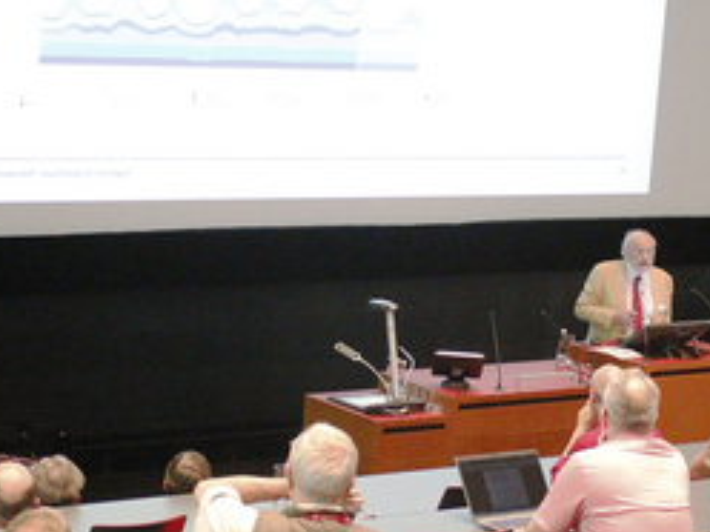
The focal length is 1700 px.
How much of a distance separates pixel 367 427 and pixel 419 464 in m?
0.34

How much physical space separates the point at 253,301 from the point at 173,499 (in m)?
3.17

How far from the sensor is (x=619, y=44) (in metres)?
9.41

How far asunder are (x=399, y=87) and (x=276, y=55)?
717 millimetres

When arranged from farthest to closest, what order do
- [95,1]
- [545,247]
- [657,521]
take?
[545,247] → [95,1] → [657,521]

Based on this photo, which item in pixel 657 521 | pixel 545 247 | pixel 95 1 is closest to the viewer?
pixel 657 521

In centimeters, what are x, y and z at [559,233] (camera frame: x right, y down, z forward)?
(112, -18, 936)

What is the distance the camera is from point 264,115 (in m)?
8.35

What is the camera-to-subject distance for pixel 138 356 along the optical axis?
8.53 meters

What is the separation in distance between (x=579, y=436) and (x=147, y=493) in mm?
2916

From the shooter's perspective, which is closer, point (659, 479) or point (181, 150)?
point (659, 479)

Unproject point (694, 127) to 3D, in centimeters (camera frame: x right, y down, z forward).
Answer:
(193, -79, 978)

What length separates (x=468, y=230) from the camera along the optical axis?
906 centimetres

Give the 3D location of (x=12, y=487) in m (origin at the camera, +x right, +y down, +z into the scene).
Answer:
(-0.95, 0.62, 4.67)

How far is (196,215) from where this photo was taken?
27.1ft

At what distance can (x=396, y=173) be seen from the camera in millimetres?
8783

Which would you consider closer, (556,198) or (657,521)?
(657,521)

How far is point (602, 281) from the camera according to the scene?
354 inches

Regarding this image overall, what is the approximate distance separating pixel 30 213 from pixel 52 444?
121cm

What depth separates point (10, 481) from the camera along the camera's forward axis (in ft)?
15.4

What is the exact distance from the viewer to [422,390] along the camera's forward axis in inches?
307

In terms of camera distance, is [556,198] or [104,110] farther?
[556,198]

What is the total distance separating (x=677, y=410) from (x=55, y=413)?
3073 mm
